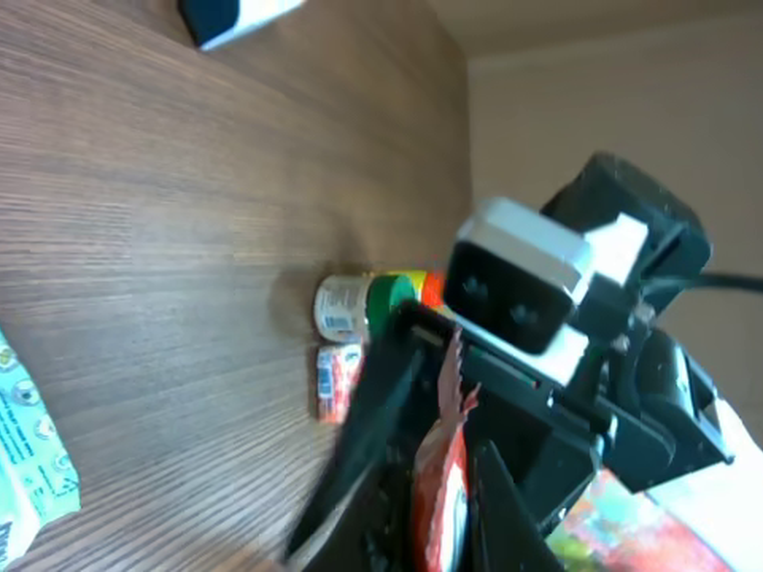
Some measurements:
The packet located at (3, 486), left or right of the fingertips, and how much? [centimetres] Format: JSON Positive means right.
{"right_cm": -18.7}

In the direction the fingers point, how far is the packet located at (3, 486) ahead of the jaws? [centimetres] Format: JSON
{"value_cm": 8.9}

